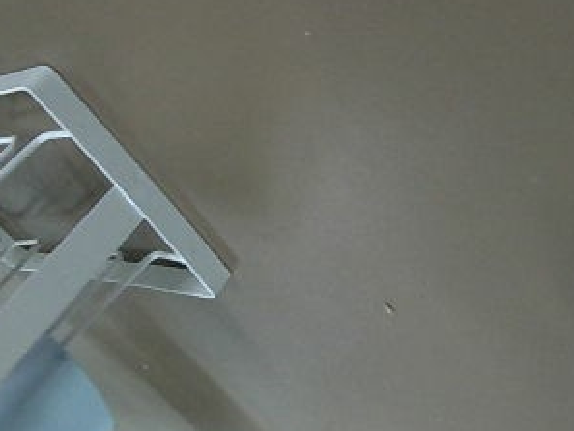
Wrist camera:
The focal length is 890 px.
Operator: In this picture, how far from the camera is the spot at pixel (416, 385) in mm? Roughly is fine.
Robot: approx. 406 mm
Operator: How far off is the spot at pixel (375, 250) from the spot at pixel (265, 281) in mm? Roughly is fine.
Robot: approx. 93 mm
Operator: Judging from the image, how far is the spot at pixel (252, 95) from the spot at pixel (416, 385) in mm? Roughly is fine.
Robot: approx. 174 mm
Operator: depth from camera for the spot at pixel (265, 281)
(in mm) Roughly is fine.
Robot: approx. 412 mm
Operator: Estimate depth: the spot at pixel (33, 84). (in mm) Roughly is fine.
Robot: approx. 363 mm
